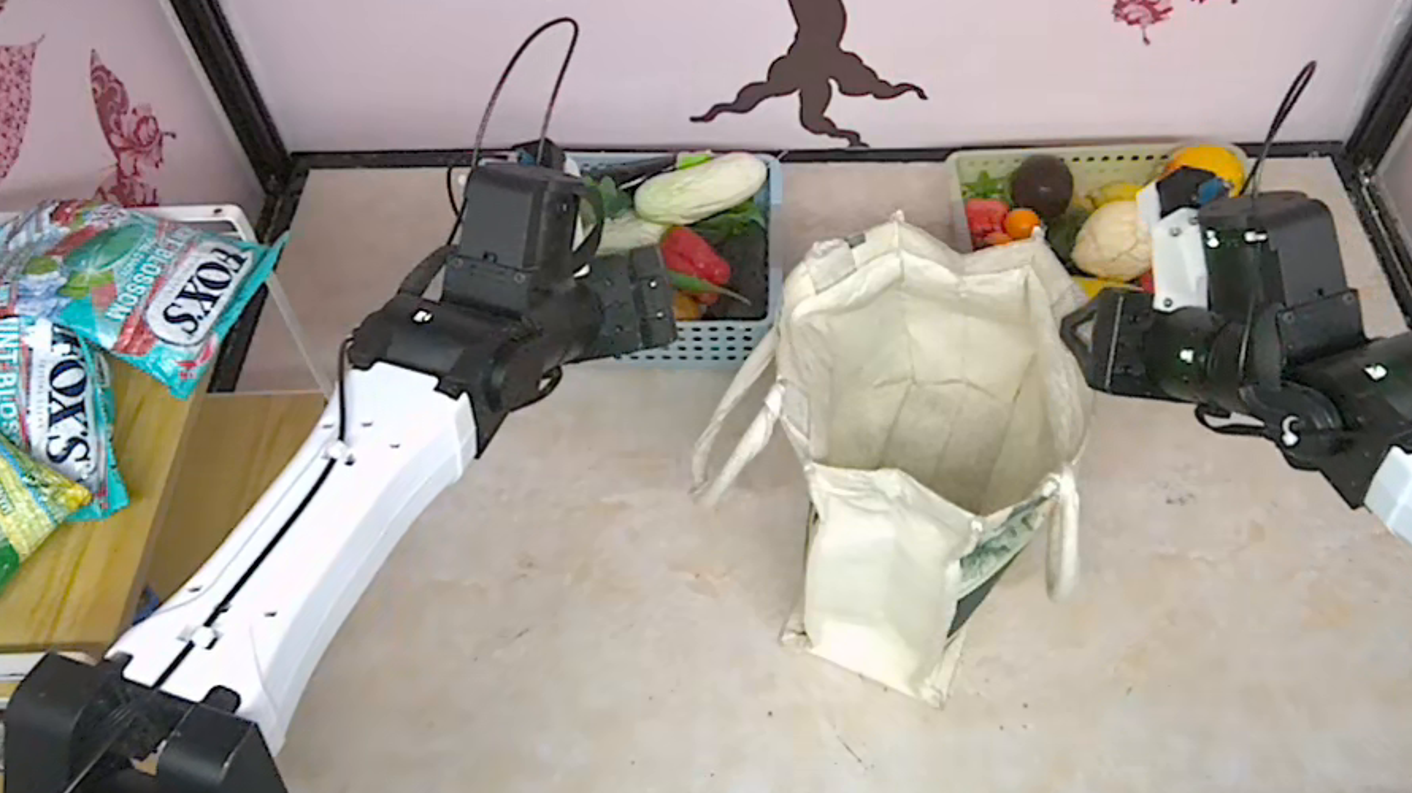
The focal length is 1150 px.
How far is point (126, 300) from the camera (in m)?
0.63
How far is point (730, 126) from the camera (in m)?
1.25
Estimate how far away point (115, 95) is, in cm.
98.9
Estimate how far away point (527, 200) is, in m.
0.62
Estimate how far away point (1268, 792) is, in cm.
83.1
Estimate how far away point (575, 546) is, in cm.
95.4
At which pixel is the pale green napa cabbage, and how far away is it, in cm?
(692, 189), 107.1 cm
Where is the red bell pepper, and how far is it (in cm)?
(682, 248), 106.3 cm
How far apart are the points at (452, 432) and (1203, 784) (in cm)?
62.4
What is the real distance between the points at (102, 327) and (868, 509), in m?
0.47
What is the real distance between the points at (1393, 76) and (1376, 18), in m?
0.06
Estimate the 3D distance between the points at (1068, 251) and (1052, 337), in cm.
22.8
